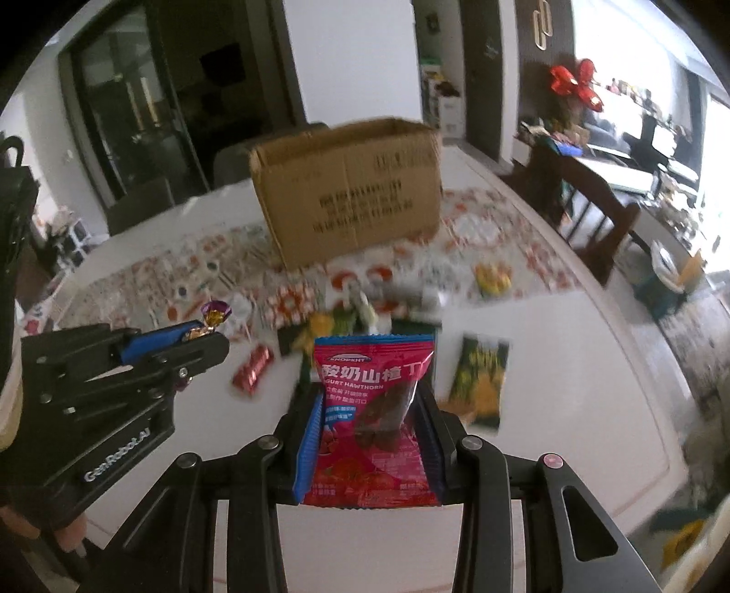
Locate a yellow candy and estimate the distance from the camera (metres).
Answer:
(492, 278), 0.297 metres

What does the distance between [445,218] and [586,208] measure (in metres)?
0.350

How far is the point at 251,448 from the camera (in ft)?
0.232

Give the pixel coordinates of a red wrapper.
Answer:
(253, 367)

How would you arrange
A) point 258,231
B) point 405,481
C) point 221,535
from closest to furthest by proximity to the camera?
point 405,481
point 221,535
point 258,231

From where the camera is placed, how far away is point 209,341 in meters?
0.121

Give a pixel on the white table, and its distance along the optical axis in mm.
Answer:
(570, 364), 230 mm

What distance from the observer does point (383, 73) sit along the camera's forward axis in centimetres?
100.2

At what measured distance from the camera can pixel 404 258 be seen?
359 millimetres

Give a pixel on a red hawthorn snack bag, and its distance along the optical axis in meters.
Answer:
[372,419], 0.107 meters

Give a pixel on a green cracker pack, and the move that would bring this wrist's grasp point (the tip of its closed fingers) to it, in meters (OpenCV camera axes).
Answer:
[479, 379], offset (0.094, 0.020, 0.097)

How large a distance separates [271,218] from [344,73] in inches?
49.45

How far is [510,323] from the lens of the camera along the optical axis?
273mm

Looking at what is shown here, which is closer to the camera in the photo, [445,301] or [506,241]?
[445,301]

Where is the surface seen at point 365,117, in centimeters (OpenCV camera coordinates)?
(-2.2, -100.5, 118.7)

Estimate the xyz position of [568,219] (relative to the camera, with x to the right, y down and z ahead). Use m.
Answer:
(0.508, -0.243, 0.556)

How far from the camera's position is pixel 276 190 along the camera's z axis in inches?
10.80

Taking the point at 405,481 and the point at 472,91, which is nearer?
the point at 405,481

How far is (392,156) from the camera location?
0.937ft

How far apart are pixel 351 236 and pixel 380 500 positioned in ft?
1.042

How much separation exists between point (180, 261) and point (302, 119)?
1.123 metres

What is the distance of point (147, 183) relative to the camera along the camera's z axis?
0.647 metres
